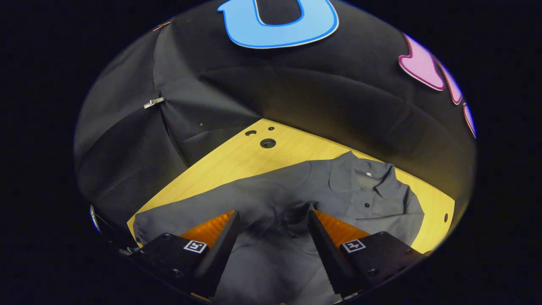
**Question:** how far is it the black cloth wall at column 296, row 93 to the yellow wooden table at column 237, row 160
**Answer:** 12.0 inches

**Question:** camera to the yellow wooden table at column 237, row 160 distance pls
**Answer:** 16.3 inches

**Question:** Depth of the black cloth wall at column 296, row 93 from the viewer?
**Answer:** 14.9 inches

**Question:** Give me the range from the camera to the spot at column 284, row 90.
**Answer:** 15.5 inches

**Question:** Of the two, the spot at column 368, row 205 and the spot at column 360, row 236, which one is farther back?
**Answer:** the spot at column 368, row 205

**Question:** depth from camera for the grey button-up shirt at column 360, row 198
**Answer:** 11.1 inches

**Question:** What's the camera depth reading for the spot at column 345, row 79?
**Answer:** 9.8 inches

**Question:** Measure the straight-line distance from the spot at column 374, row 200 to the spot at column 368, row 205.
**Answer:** 1.2 inches

